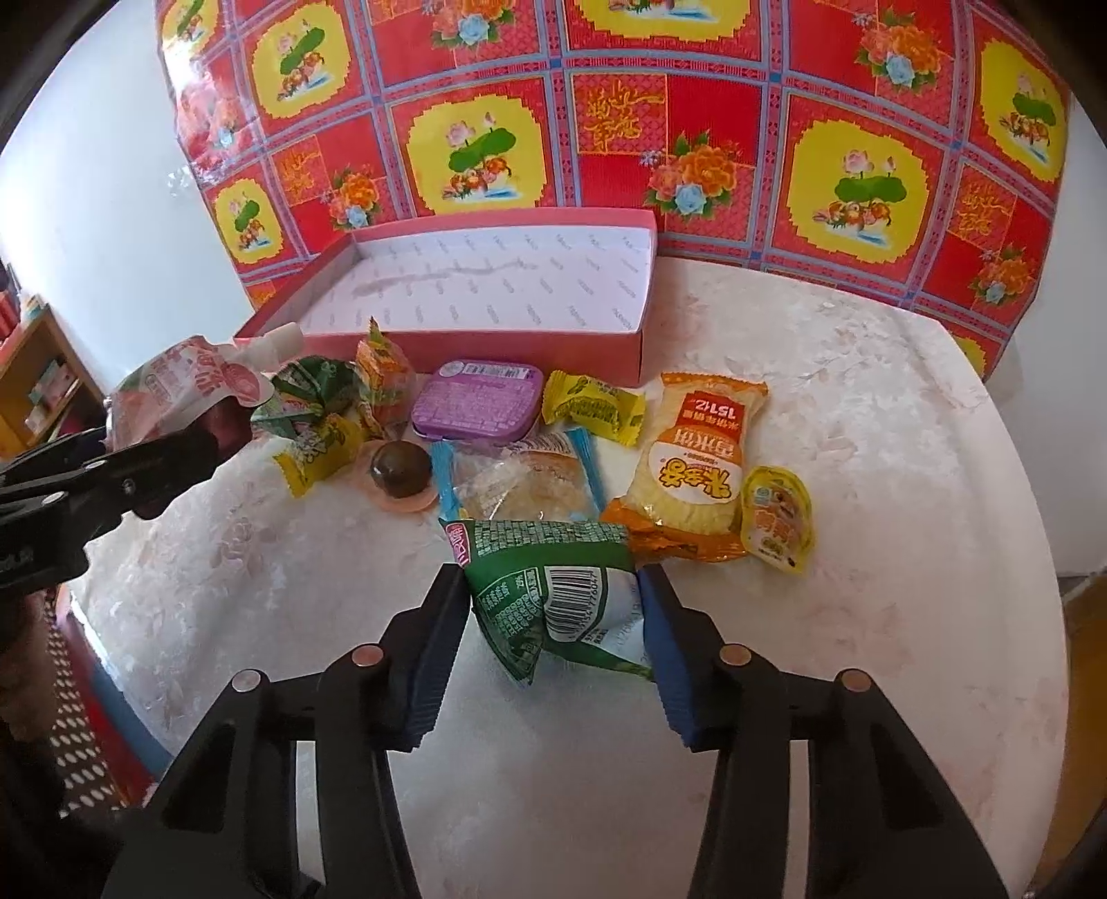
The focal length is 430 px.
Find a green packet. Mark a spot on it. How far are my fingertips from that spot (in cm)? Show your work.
Where the fingertips would meet: at (558, 580), depth ≈ 12.9 cm
Green packet: at (555, 588), depth ≈ 10.2 cm
Ahead = object depth - fingertip depth = 10.2 - 12.9 = -2.7 cm
Right of the fingertips ≈ -0.1 cm
Down from the fingertips ≈ -0.6 cm
Straight-line distance = √(ahead² + right² + down²) = √((-2.7)² + (-0.1)² + (-0.6)²) = 2.8 cm
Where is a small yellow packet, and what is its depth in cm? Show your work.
Pixel: (613, 413)
Edge pixels: (587, 429), (600, 380)
Apparent size = √((600 - 587)² + (429 - 380)²) = 51 px
Actual size ≈ 2.1 cm
Depth = focal length · actual size / apparent size = 430 · 2.1 / 51 = 17.7 cm
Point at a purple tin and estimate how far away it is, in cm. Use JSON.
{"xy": [470, 401], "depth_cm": 17.9}
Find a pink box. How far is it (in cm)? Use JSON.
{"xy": [547, 288], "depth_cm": 26.1}
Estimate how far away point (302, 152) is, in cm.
25.8
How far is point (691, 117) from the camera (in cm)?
20.3
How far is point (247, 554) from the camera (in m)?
0.157
